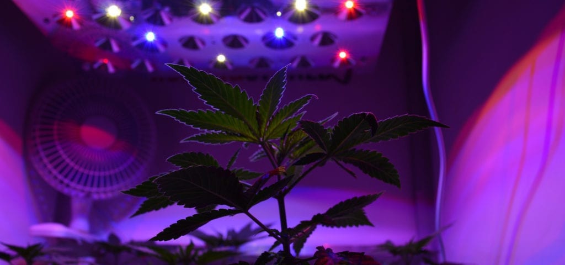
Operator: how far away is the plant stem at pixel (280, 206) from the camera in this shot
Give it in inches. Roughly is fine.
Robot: Roughly 23 inches from the viewpoint.
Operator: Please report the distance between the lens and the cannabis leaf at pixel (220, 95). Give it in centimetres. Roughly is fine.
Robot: Its depth is about 55 centimetres.
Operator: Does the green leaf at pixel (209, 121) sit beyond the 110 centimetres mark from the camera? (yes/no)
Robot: no
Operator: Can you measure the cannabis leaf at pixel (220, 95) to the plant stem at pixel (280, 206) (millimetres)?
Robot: approx 126 millimetres
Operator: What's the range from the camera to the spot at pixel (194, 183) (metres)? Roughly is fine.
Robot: It's about 0.50 metres away.
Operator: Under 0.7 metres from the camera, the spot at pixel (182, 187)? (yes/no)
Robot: yes
